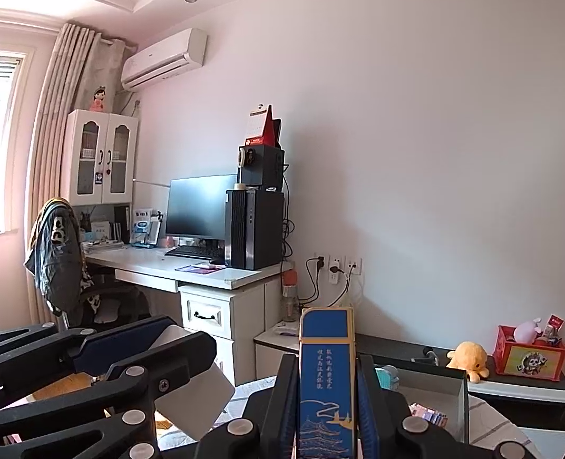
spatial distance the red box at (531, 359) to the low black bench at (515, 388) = 0.17 meters
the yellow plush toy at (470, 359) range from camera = 1.06 meters
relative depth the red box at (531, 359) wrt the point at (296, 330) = -0.49 meters
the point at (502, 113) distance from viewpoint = 1.25 meters
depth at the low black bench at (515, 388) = 0.93 meters
